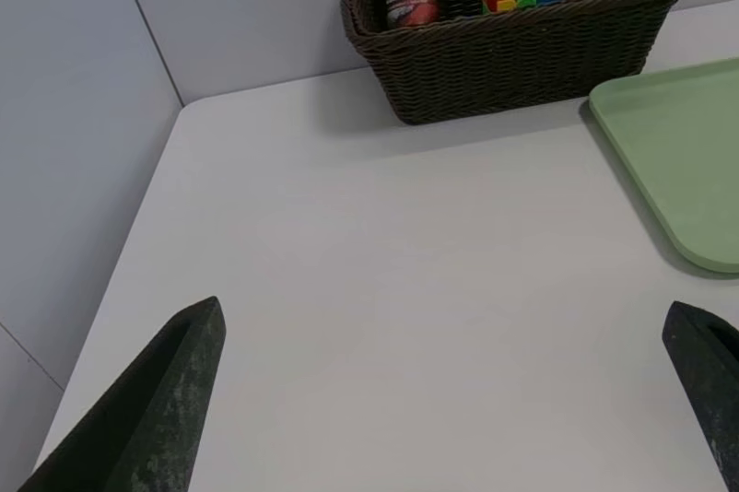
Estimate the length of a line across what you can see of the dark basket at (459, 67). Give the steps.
Actual span ~ 25.0 cm
Opposite edges: (369, 62), (644, 62)
Apparent span = 644 - 369 = 275 px
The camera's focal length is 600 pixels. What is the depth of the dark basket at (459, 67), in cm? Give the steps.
Depth = focal length * actual span / apparent span = 600 * 25.0 / 275 = 54.5 cm
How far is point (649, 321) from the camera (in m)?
0.36
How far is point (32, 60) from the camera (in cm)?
46.1
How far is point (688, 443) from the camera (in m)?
0.30
